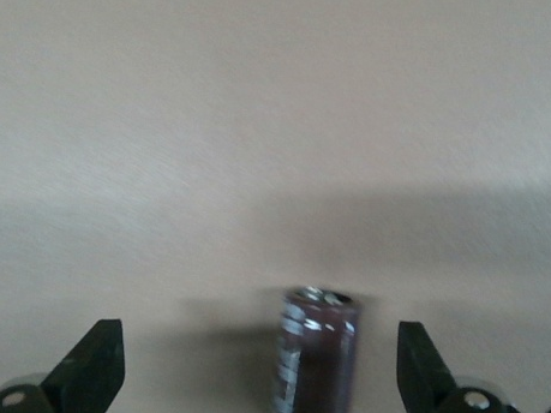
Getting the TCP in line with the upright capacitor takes 0.8 inches to the right and 0.3 inches down.
